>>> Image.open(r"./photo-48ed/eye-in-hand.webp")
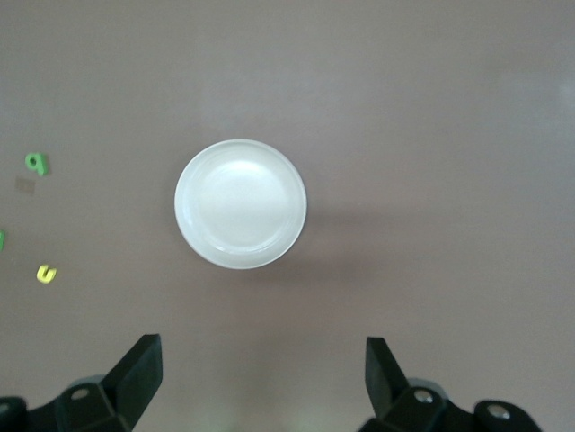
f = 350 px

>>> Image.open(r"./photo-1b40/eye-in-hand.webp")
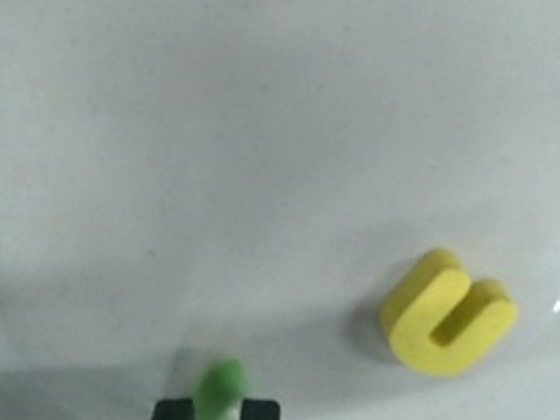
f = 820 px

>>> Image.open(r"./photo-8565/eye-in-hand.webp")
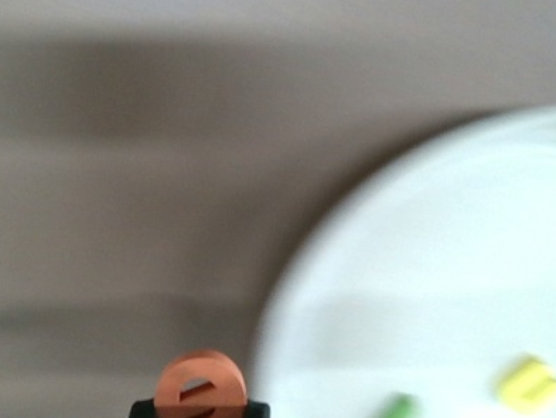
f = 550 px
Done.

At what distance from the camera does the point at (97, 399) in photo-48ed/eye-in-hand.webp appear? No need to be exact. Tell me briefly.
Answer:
Estimated at 105 mm.
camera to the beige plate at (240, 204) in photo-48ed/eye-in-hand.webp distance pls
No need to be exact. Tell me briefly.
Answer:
Close to 547 mm.
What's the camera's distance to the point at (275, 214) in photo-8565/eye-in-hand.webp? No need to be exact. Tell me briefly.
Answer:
The depth is 200 mm.
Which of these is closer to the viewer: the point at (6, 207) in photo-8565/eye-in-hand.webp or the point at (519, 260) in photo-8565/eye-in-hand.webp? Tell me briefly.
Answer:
Closer: the point at (6, 207) in photo-8565/eye-in-hand.webp
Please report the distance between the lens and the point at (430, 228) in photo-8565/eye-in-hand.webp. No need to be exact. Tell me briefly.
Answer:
Roughly 209 mm from the viewpoint.
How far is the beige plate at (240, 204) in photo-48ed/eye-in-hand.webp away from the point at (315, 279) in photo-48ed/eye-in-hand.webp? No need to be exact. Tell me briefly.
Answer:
Around 173 mm.
